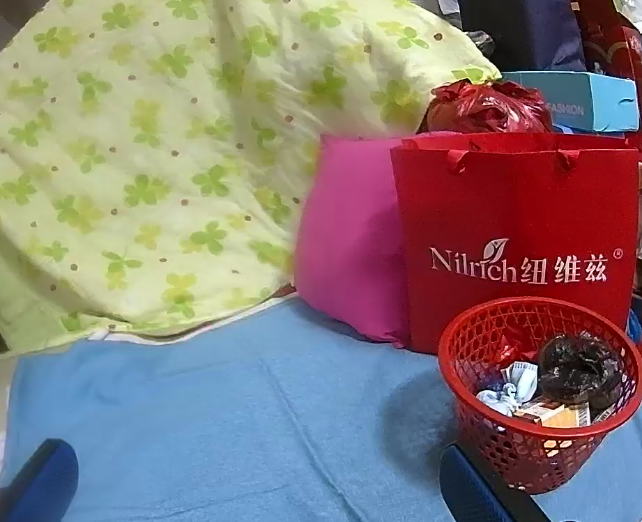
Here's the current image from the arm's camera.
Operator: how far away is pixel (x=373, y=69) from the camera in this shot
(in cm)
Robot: 84.1 cm.
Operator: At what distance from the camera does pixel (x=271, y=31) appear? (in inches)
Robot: 37.0 in.
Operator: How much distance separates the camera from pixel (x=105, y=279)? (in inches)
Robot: 38.5 in.
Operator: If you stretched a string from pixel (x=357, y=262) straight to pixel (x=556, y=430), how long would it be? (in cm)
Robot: 46.5 cm.
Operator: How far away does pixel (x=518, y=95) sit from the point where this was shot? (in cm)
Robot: 65.1 cm.
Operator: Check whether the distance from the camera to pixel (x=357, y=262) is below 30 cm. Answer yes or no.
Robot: No.
